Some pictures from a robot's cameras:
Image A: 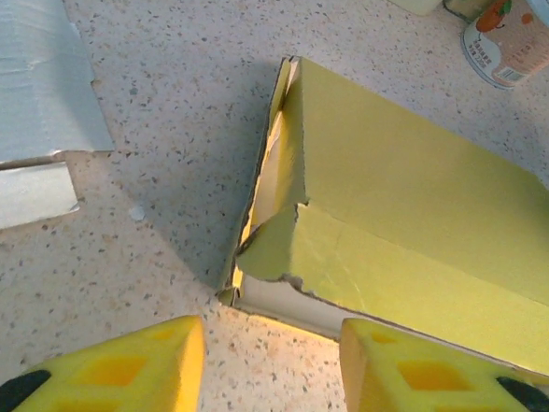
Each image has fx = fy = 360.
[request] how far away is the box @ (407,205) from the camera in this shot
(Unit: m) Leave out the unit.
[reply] 0.150
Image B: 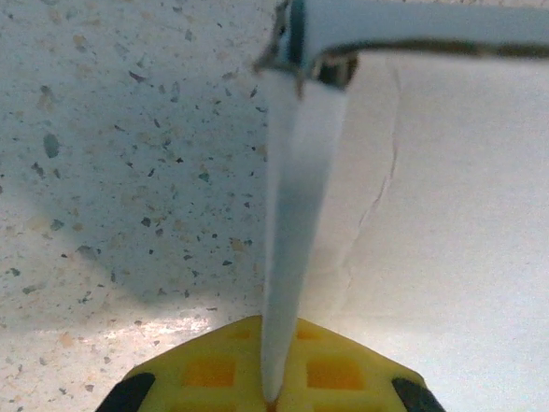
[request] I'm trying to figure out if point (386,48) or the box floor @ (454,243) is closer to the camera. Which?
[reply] point (386,48)
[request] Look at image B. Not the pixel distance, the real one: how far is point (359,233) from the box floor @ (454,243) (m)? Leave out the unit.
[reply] 0.035
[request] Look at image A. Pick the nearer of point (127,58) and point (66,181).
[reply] point (66,181)
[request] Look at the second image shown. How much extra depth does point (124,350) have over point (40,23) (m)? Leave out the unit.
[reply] 0.023
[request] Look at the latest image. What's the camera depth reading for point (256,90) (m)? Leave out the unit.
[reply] 0.100
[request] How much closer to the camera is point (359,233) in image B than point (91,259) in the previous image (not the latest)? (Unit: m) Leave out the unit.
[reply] 0.049
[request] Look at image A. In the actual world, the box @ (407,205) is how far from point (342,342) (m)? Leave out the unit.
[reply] 0.078
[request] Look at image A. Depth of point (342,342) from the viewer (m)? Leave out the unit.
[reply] 0.091
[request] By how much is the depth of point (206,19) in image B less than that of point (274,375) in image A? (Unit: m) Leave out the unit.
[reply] 0.083
